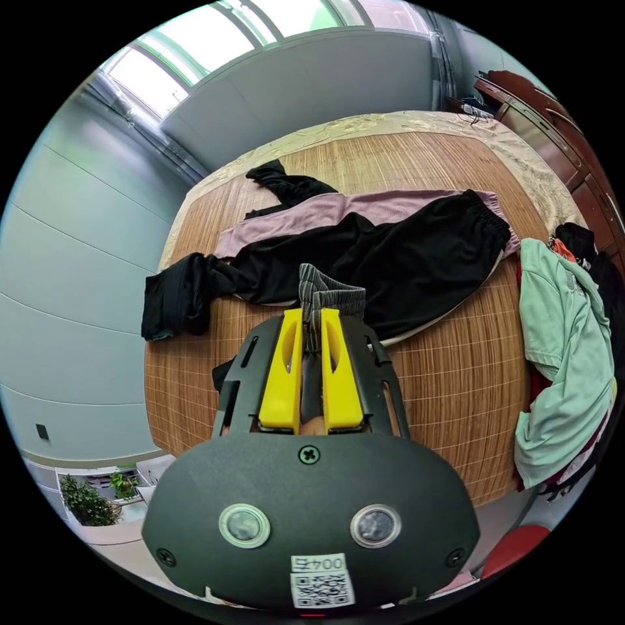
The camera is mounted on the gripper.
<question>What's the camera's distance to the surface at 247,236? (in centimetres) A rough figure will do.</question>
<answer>Around 64 centimetres.</answer>
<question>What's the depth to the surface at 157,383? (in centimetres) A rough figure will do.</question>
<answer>Around 73 centimetres.</answer>
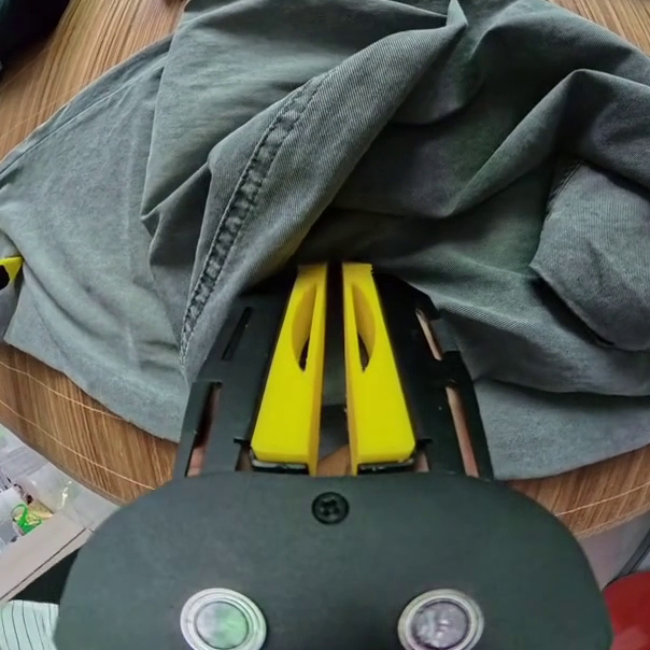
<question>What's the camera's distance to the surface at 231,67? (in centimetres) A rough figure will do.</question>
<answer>Around 15 centimetres.</answer>
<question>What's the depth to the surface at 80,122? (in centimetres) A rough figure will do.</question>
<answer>Around 18 centimetres.</answer>
